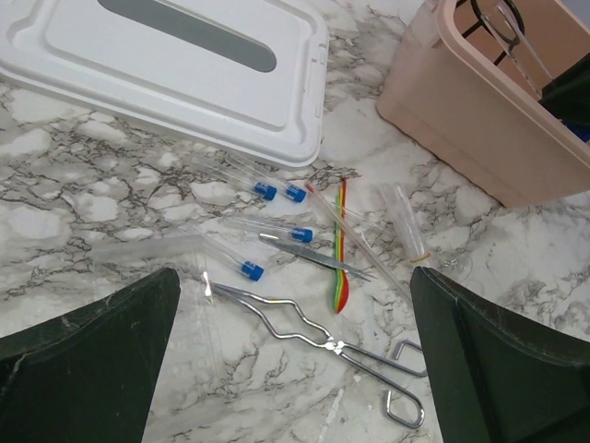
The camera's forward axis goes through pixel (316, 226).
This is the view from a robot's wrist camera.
vector from the fingertips to the white lid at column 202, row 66, camera axes (x right, y up, z backward), in centimeters?
[-10.0, 16.8, -22.4]
